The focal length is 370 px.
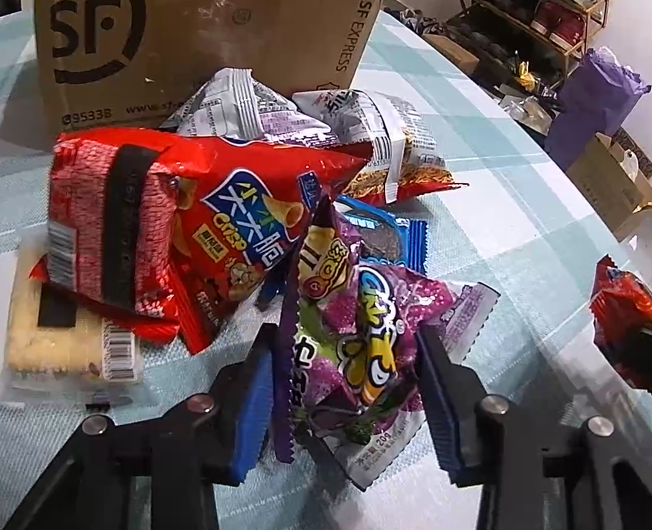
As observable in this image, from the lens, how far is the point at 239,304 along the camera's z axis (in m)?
0.16

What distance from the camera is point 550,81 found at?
1.35 m

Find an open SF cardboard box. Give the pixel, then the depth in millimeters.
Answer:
(179, 33), 166 millimeters

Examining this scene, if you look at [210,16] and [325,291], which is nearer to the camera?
[325,291]

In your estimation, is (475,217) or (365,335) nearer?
(365,335)

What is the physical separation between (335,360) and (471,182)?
0.801 ft

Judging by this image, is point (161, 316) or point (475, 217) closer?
point (161, 316)

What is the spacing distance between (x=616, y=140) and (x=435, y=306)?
72.06 inches

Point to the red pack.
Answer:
(626,319)

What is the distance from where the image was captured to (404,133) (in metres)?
0.19

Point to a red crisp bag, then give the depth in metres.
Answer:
(167, 235), 0.119 metres

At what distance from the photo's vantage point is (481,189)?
11.57 inches

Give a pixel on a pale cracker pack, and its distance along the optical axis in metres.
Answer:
(54, 337), 0.116 metres

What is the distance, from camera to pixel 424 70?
423mm

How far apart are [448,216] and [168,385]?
0.703ft

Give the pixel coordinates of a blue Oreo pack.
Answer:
(388, 235)

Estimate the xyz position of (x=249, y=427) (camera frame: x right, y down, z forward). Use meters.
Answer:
(-0.018, 0.038, 0.080)

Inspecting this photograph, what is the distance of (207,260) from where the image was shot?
5.42 inches

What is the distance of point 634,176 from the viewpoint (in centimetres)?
104.7

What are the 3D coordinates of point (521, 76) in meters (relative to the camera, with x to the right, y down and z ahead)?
(0.744, -0.718, 1.130)

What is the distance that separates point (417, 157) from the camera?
0.20 metres

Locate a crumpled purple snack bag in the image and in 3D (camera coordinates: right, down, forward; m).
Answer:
(358, 331), at (0.010, 0.020, 0.111)

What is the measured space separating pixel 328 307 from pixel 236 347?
0.07 m
